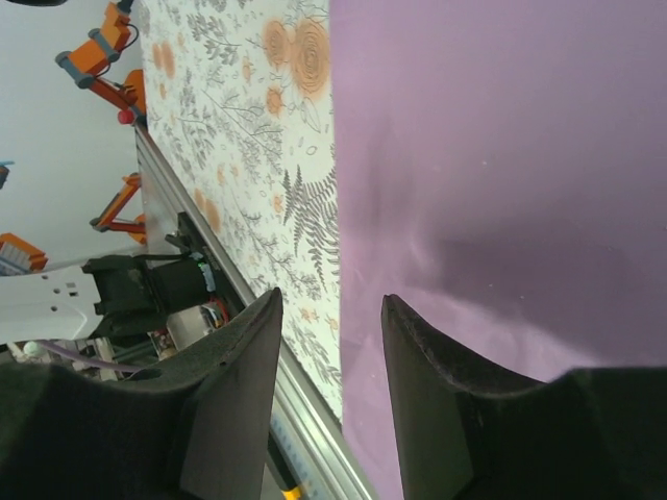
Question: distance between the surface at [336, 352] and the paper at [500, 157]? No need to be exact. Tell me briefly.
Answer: Best guess: 8 inches.

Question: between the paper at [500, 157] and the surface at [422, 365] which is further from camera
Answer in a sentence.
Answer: My answer is the paper at [500, 157].

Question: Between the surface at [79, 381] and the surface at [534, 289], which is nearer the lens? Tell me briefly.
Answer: Going with the surface at [79, 381].

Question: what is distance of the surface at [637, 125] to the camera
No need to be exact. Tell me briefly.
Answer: Roughly 5 inches.

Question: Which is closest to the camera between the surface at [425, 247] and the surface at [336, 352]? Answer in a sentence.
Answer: I'd say the surface at [425, 247].

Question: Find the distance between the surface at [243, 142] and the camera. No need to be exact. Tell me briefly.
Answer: 14 inches, roughly.

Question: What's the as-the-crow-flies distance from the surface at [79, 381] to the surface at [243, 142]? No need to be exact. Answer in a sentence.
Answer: That's roughly 14 inches.

